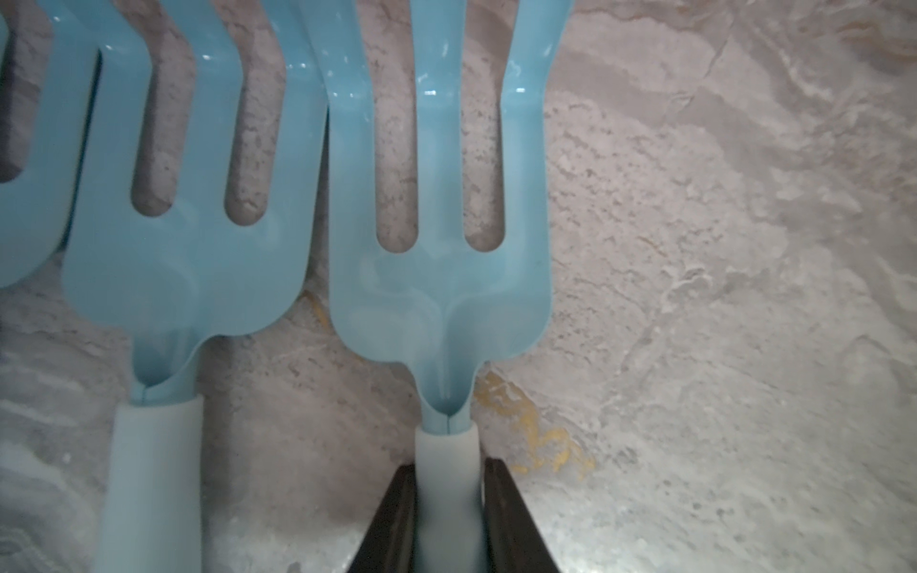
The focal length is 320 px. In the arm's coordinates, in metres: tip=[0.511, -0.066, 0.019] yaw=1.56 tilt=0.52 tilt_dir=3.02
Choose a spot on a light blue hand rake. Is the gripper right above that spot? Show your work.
Light blue hand rake: at (444, 307)
Where the gripper would land: (451, 473)
Gap right in the picture: about -0.001 m
Gap up in the picture: about 0.046 m
Picture right, in the arm's axes = (cos(yaw), sin(yaw)) = (cos(1.56), sin(1.56)) = (0.011, 1.000)
Picture up, in the arm's axes = (-sin(yaw), cos(yaw)) = (-1.000, 0.011)
Move = gap right * picture right + gap up * picture up = -0.001 * (0.011, 1.000) + 0.046 * (-1.000, 0.011) = (-0.046, 0.000) m
New position = tip + move = (0.511, -0.066) + (-0.046, 0.000) = (0.465, -0.066) m
Distance to move = sqrt((-0.046)^2 + 0.000^2) = 0.046 m
Lined up (within 0.02 m)? 0.046 >= 0.02, so no
